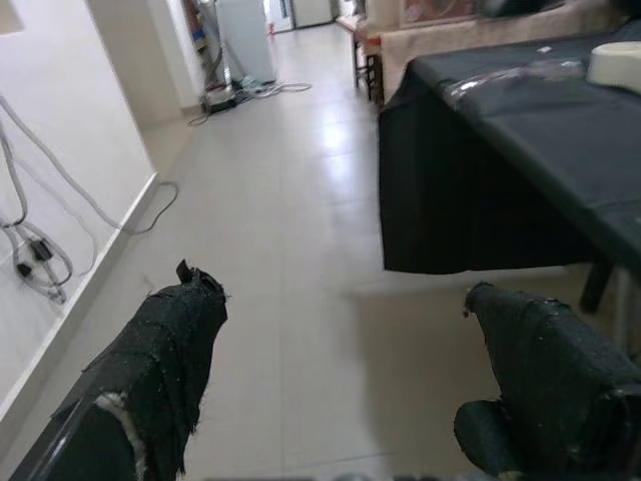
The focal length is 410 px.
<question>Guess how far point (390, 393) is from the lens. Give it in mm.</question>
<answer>Somewhere near 872 millimetres.</answer>
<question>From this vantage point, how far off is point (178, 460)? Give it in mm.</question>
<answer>75 millimetres from the camera.</answer>
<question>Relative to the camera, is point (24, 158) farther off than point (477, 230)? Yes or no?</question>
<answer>Yes.</answer>
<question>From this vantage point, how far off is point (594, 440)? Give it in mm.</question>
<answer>I'd say 65 millimetres.</answer>
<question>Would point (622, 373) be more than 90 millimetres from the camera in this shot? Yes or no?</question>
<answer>No.</answer>
